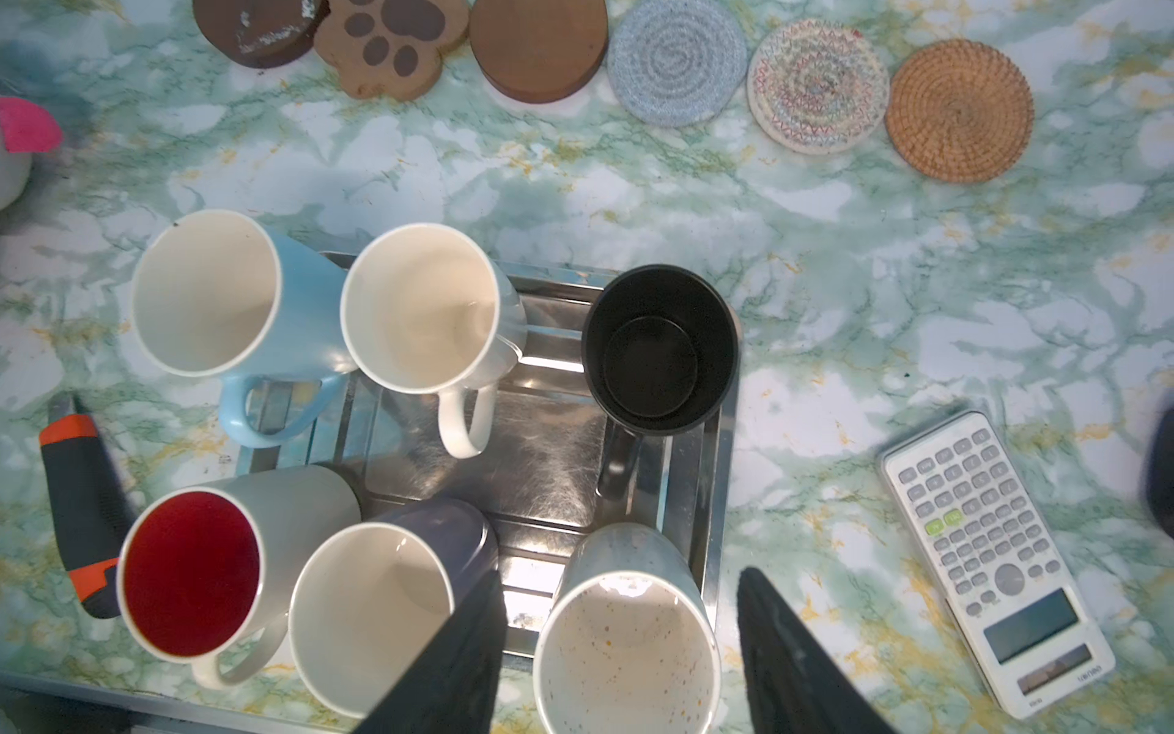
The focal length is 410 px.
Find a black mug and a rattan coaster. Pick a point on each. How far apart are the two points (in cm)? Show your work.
Black mug: pixel (658, 329), depth ≈ 30.4 cm
Rattan coaster: pixel (960, 118), depth ≈ 31.7 cm
Difference in the image plane ≈ 28.0 cm
Depth difference = 31.7 − 30.4 = 1.3 cm
Total distance = √(difference in the image plane² + depth difference²) = √(28.0² + 1.3²) = 28.0 cm
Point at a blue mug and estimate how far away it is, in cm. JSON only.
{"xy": [234, 294], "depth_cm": 25.6}
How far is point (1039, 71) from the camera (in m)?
0.326
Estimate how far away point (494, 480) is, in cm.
29.9
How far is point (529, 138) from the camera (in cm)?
33.2
